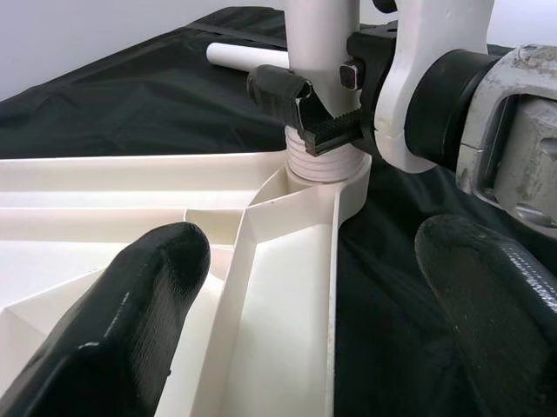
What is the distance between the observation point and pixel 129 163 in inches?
10.25

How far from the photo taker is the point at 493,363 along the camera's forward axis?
6.9 centimetres

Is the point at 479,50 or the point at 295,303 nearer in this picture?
the point at 479,50

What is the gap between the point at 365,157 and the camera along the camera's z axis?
223mm

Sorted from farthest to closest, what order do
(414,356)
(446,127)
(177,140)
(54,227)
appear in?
(177,140)
(54,227)
(414,356)
(446,127)

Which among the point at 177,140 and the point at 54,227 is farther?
the point at 177,140

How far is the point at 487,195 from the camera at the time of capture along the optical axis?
0.129 meters

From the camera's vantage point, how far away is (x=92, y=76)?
0.445m

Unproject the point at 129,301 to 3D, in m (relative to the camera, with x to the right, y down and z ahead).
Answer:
(-0.026, 0.017, 0.062)

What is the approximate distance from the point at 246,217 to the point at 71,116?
27.3 centimetres

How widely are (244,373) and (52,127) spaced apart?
32.8cm

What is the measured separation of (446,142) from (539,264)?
69 mm

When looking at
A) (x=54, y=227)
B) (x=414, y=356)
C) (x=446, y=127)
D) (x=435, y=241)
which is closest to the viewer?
(x=435, y=241)

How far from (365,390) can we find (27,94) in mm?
464

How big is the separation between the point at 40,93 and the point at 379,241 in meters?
0.416

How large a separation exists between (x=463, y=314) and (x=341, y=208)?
143 millimetres

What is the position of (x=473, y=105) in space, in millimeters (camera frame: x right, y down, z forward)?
(63, -33, 116)

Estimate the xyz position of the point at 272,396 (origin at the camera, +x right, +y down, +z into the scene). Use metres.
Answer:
(-0.003, 0.084, 0.156)

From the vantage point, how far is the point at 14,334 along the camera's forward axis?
176 mm

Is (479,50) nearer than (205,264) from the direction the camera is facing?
No

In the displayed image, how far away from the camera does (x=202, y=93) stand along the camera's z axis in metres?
0.377

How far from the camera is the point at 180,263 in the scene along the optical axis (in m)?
0.082

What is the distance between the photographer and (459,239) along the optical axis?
81mm
